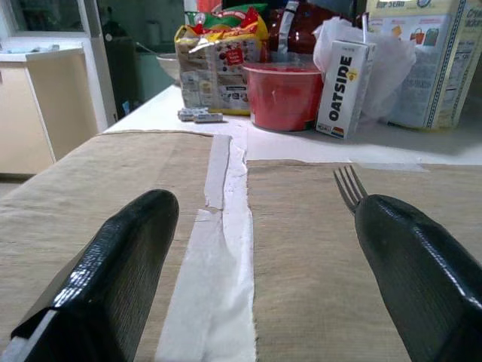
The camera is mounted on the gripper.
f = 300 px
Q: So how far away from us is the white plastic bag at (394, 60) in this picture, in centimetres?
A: 38.6 cm
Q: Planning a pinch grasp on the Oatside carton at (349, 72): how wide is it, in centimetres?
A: 5.1 cm
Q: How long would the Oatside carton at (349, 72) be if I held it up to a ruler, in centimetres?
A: 11.8 cm
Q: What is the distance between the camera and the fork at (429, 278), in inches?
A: 2.6 in
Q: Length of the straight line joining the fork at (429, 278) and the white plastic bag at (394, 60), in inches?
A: 15.6 in
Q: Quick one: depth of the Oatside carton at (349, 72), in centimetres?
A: 37.1 cm
